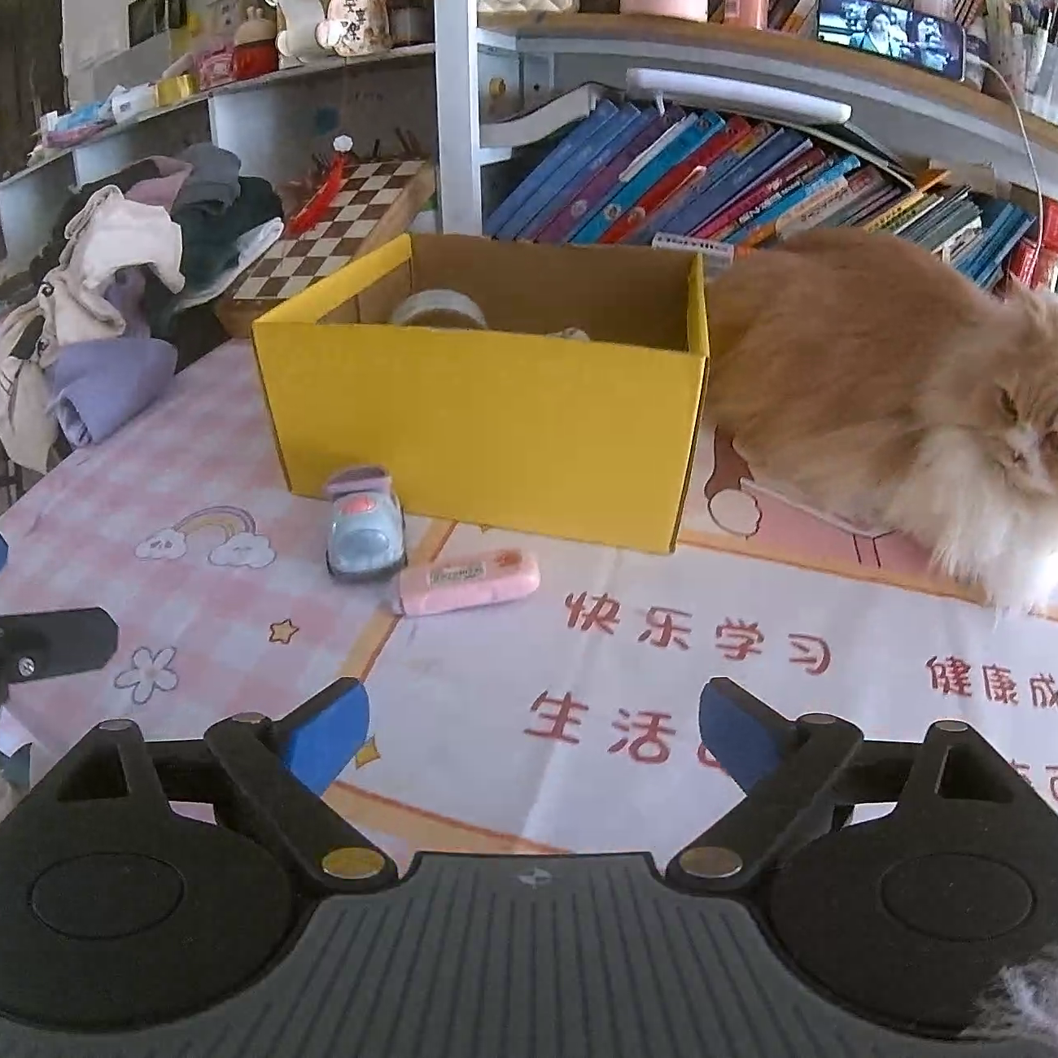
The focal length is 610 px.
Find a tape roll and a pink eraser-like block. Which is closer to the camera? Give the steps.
Tape roll: at (438, 310), depth ≈ 39.0 cm
Pink eraser-like block: at (470, 583), depth ≈ 28.7 cm
Comparison: 28.7 < 39.0
Closer: pink eraser-like block
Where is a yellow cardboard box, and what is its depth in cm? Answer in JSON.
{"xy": [487, 436], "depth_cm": 30.1}
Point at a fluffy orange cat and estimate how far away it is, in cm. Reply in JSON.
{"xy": [934, 400], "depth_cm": 30.9}
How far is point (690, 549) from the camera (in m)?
0.330
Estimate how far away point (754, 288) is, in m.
0.380
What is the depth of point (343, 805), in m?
0.217
